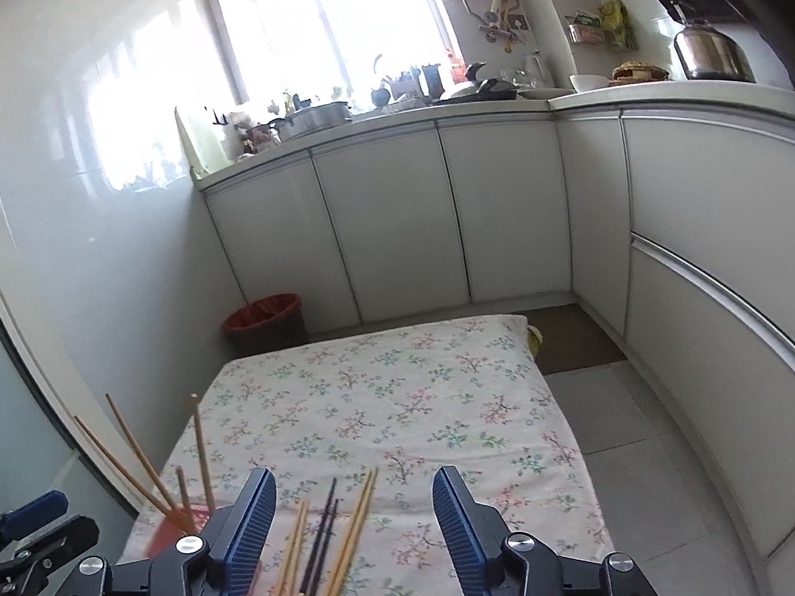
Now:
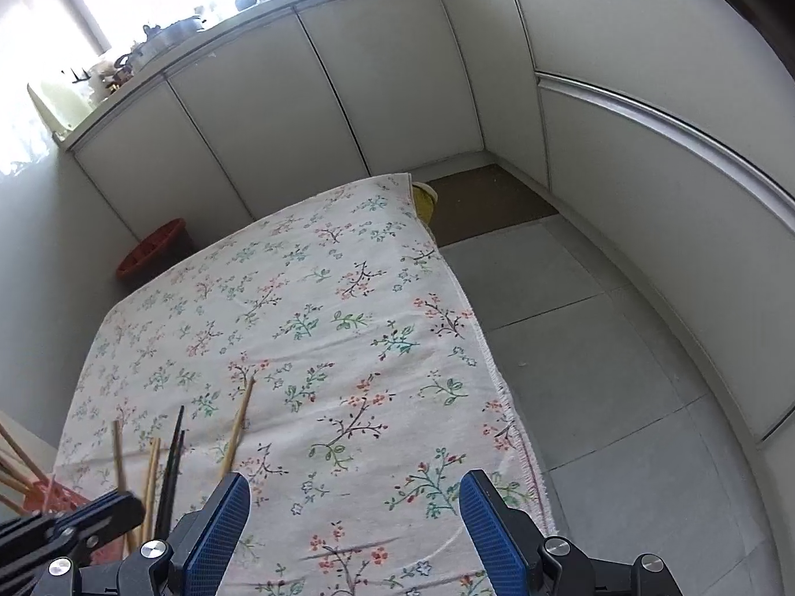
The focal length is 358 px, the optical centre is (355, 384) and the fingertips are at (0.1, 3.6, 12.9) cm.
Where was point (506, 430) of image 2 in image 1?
[600, 532]
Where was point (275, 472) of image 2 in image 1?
[436, 545]
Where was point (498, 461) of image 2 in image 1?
[595, 550]
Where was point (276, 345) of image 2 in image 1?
[430, 448]
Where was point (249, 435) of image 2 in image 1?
[408, 514]
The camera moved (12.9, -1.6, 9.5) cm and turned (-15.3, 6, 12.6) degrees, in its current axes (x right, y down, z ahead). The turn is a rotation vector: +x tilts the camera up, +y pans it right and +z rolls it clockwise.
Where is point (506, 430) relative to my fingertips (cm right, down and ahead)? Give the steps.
Match in image 1: (600, 532)
Lens distortion: too large to triangulate
Depth: about 22.3 cm
Right of the camera: about 10.1 cm
Down from the camera: about 3.1 cm
Offset = (right, down, depth) - fingertips = (10.1, 3.1, 22.3) - (0.1, 3.6, 12.9) = (10.0, -0.5, 9.4) cm
Is that point where the fingertips would close? no
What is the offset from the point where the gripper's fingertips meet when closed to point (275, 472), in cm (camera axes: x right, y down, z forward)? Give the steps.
Match in image 1: (436, 545)
Lens distortion: too large to triangulate
Depth: about 26.4 cm
Right of the camera: about -6.2 cm
Down from the camera: about 6.8 cm
Offset = (right, down, depth) - fingertips = (-6.2, 6.8, 26.4) - (0.1, 3.6, 12.9) = (-6.3, 3.2, 13.5) cm
Is that point where the fingertips would close? no
